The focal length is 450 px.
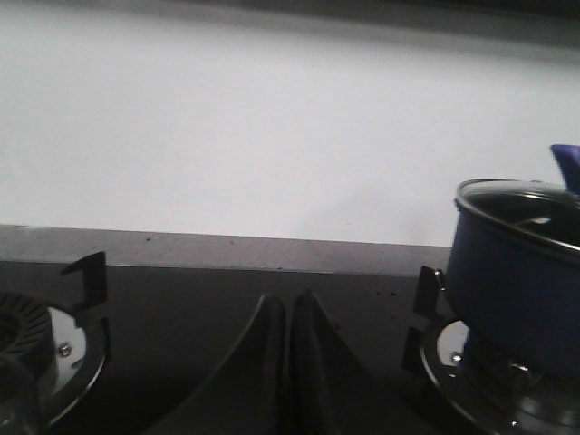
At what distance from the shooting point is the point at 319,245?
0.584 meters

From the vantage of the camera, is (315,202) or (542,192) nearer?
(542,192)

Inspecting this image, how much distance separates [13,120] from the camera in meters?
0.498

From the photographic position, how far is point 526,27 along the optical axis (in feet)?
1.773

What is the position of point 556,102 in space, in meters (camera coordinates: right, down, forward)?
(0.339, -0.123, 0.575)

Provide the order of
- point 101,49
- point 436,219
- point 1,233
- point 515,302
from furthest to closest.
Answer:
point 436,219
point 1,233
point 101,49
point 515,302

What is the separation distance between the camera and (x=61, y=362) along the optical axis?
33.4 centimetres

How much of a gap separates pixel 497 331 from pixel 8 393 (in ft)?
1.052

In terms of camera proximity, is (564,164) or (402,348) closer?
(564,164)

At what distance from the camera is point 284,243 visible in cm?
57.9

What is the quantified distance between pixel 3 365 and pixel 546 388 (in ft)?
1.185

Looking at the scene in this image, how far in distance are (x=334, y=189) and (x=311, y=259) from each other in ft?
0.315

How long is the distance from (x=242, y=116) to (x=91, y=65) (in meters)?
0.170

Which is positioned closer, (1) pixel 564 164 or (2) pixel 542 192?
(1) pixel 564 164

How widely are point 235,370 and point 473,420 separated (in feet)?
1.038

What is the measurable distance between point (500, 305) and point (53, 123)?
479 mm

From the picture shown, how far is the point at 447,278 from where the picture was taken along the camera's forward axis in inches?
14.03

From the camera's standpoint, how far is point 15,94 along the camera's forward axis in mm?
488

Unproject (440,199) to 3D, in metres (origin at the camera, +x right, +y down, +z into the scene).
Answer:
(0.200, 0.001, 0.596)

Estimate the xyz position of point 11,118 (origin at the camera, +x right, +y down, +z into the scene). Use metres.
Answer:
(-0.307, -0.089, 0.497)

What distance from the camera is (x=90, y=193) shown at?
53.7 cm

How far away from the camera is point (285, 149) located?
21.51 inches

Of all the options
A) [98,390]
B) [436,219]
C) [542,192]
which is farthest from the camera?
[436,219]
